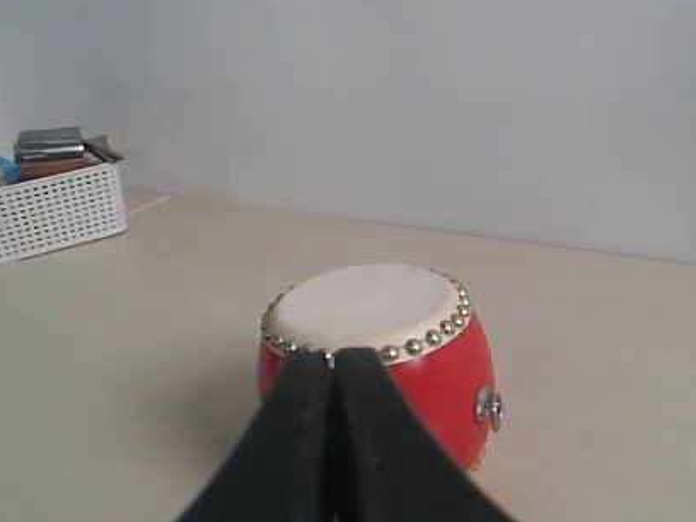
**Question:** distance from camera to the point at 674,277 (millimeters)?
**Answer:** around 667 millimeters

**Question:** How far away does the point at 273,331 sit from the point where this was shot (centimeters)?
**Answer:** around 47.0 centimeters

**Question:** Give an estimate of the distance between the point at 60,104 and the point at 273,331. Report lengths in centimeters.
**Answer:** around 87.4 centimeters

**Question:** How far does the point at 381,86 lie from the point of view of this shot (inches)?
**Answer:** around 32.7 inches

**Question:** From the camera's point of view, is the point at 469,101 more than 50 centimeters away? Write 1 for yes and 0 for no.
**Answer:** 1

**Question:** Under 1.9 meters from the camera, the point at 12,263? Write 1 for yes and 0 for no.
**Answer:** 1

